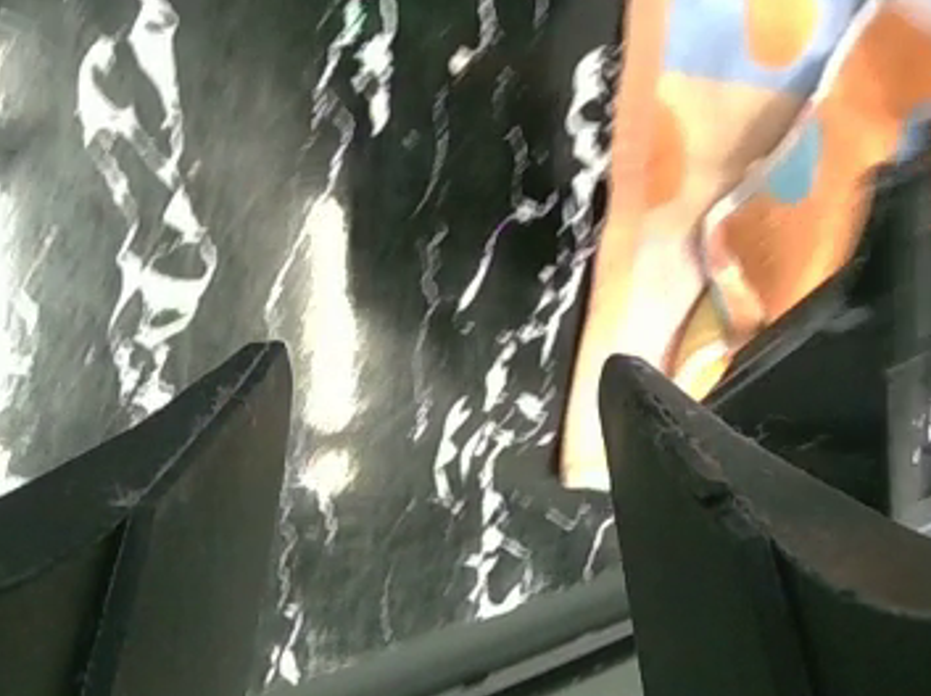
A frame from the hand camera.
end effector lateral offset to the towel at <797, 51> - 14.0 cm to the right
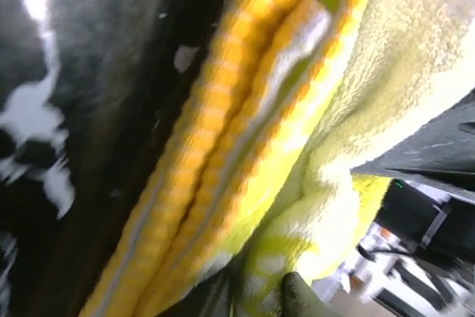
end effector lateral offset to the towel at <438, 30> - 4.1 cm to the right
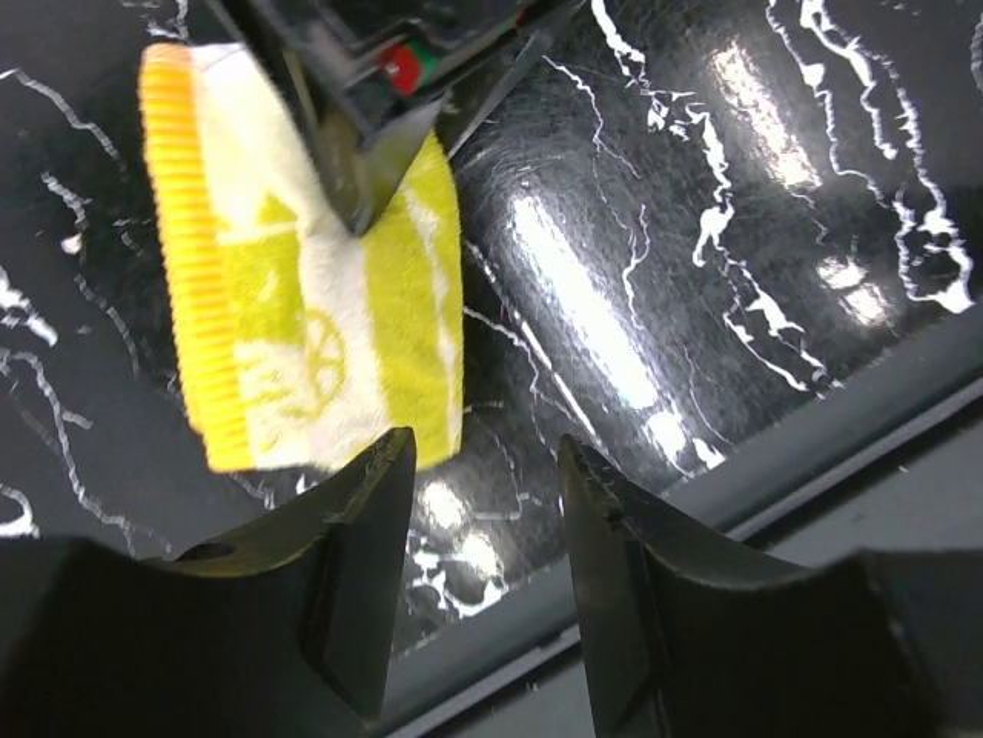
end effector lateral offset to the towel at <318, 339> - 5.5 cm to the left
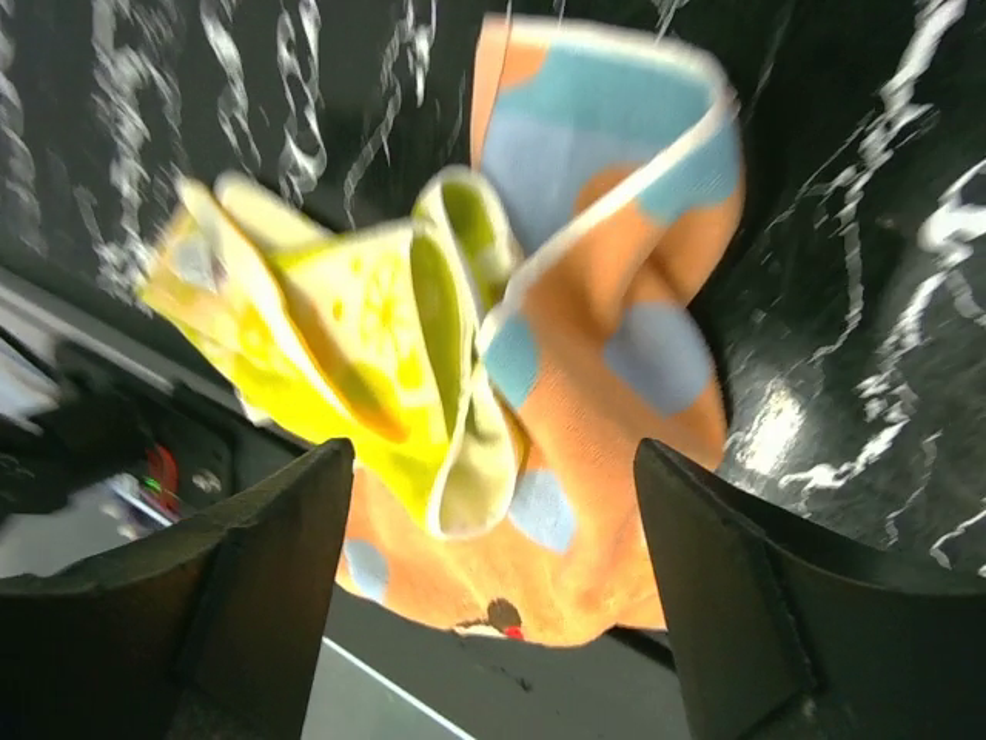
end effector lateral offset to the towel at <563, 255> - 2.5 cm to the right
